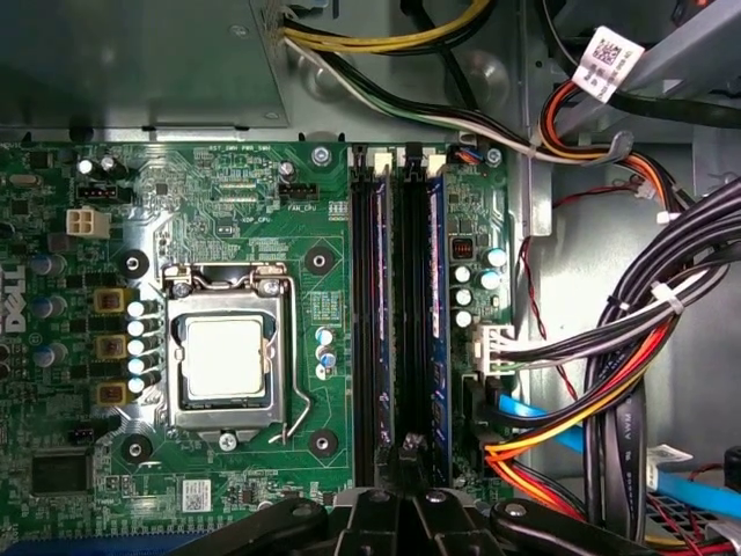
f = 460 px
- deeper of the white code sticker and the processor socket: the processor socket
- gripper opening for the processor socket: 3.1 cm
- gripper opening for the white code sticker: 1.3 cm
